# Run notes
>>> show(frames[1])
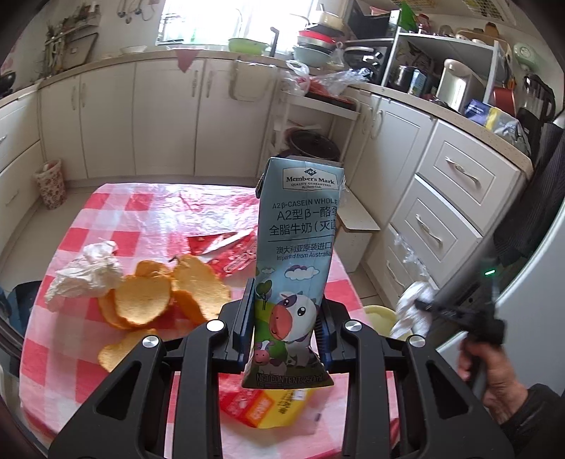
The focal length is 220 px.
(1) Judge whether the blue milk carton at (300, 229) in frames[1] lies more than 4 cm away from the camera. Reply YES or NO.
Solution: YES
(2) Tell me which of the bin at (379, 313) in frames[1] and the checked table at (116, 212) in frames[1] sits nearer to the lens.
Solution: checked table
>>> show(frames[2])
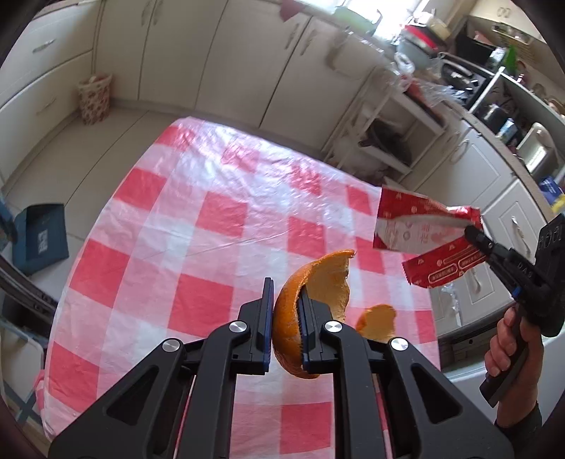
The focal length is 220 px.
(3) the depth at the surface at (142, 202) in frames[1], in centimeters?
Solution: 36.4
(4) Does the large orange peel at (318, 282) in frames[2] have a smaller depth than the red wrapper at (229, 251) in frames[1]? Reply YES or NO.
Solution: YES
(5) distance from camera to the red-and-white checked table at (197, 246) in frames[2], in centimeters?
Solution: 21.2
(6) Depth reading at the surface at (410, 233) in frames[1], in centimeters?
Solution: 67.2
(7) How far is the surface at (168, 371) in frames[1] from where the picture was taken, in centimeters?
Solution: 6.0
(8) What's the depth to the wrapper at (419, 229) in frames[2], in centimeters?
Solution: 19.0
